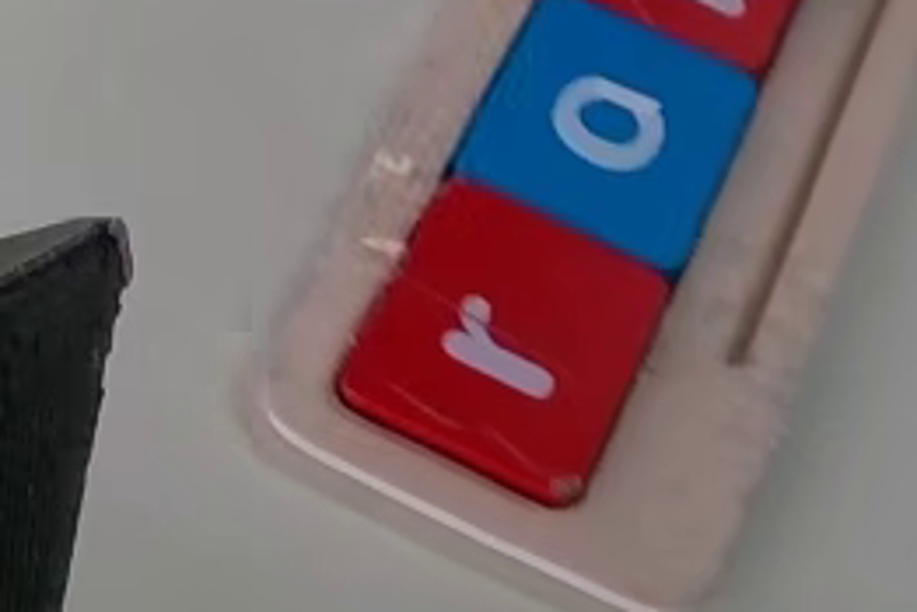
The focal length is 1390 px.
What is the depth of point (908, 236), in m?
0.179
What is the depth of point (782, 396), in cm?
16.5
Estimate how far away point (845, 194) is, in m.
0.177
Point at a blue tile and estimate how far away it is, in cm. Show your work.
Pixel: (603, 127)
Opposite edges: (497, 71), (724, 181)
Size in the image = √((724 - 497)² + (181 - 71)²) = 252 px
Physical size ≈ 3.1 cm
Depth = focal length · physical size / size in the image = 1390 · 3.1 / 252 = 17.1 cm
